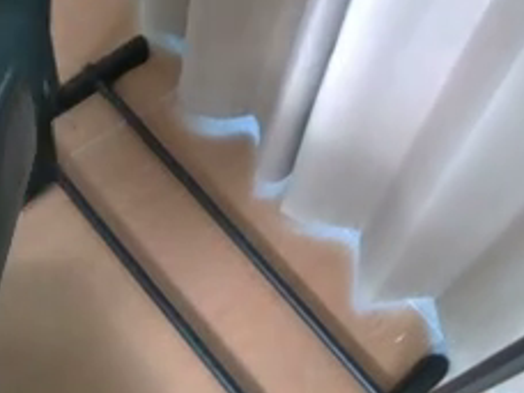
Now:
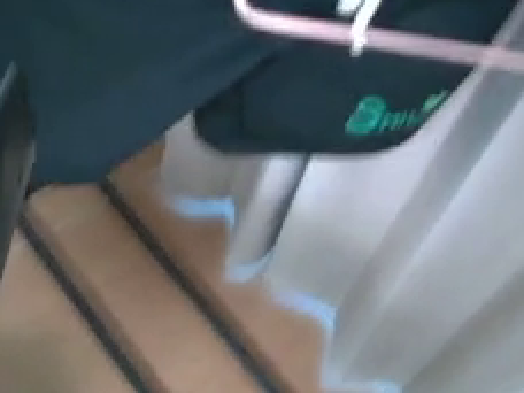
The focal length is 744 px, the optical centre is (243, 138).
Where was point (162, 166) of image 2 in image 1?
[179, 87]
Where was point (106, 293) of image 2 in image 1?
[130, 218]
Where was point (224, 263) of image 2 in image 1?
[250, 181]
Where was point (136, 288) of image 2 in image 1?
[160, 212]
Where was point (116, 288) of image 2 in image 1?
[139, 213]
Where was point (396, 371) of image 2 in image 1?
[430, 286]
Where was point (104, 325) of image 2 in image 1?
[130, 250]
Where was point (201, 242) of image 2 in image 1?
[224, 161]
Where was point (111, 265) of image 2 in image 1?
[133, 190]
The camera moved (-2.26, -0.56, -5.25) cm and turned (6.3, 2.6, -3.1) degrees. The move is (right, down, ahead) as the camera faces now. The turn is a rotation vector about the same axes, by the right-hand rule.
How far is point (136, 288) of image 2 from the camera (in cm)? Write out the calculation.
Same point in image 1: (160, 212)
Lens distortion: small
With the camera's turn undone = (160, 212) rotated by (-6.3, -2.6, 3.1) degrees = (118, 291)
Parallax in x = 118 - 136 = -18 px
Pixels from centre = 118 - 243 = -125 px
Depth = (focal length * move right - pixels from centre * move ahead) / parallax = (744 * (-2.26) - (-125) * (-5.25)) / (-18) = (-1681.44 - 656.25) / (-18) = -2337.69 / (-18) = 129.9 cm
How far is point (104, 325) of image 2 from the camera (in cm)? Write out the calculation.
Same point in image 1: (130, 250)
Lens distortion: small
With the camera's turn undone = (130, 250) rotated by (-6.3, -2.6, 3.1) degrees = (84, 329)
Parallax in x = 84 - 104 = -20 px
Pixels from centre = 84 - 243 = -159 px
Depth = (focal length * move right - pixels from centre * move ahead) / parallax = (744 * (-2.26) - (-159) * (-5.25)) / (-20) = (-1681.44 - 834.75) / (-20) = -2516.19 / (-20) = 125.8 cm
